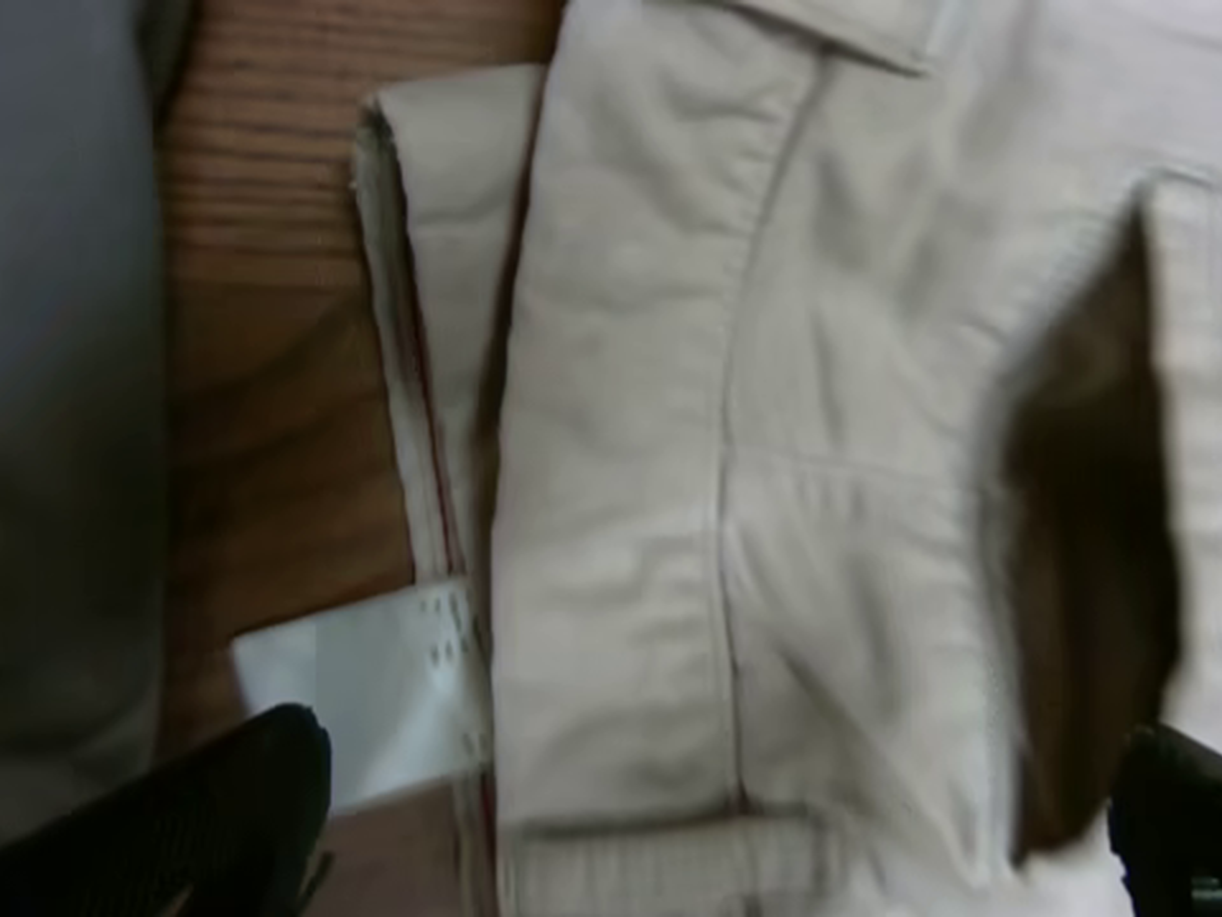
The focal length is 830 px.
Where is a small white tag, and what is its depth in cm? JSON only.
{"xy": [375, 661], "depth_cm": 15.5}
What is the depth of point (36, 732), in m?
0.116
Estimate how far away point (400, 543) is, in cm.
15.5
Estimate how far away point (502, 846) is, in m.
0.152
